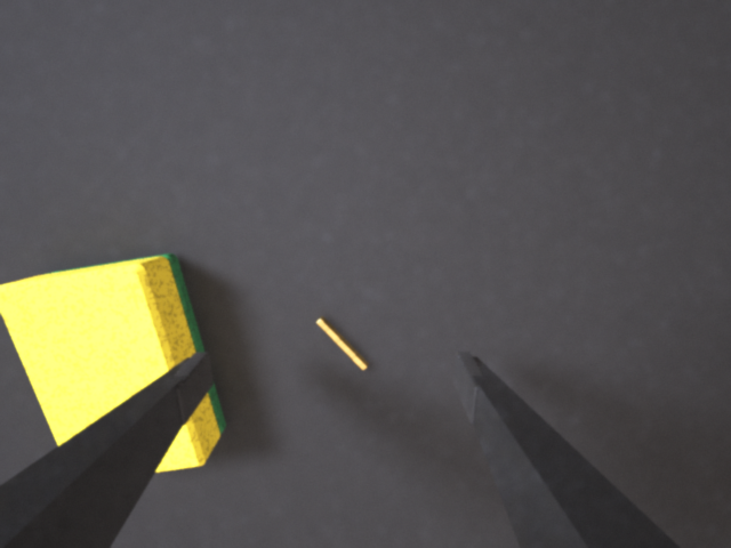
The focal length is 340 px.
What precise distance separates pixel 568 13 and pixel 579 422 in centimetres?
18.0

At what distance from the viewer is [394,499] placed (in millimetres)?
179

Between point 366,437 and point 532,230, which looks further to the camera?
point 366,437

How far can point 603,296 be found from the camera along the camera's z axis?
154mm

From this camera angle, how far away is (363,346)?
15.9 cm

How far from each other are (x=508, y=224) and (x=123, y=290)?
6.07 inches

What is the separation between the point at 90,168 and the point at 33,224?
36 millimetres

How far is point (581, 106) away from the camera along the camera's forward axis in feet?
0.446

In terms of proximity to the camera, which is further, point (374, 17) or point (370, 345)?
point (370, 345)

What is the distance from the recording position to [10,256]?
5.80 inches

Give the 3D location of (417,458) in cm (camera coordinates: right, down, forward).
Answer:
(2.6, 9.4, 17.3)

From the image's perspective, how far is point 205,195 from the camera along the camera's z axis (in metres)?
0.142

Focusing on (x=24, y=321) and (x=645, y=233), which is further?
(x=645, y=233)

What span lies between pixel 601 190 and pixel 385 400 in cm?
13.4

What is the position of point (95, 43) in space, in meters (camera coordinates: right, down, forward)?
(-0.102, -0.087, 0.129)

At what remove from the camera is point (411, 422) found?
16.9 cm

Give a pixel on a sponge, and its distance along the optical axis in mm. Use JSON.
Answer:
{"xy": [109, 345], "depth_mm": 130}

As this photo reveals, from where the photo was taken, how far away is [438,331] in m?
0.158
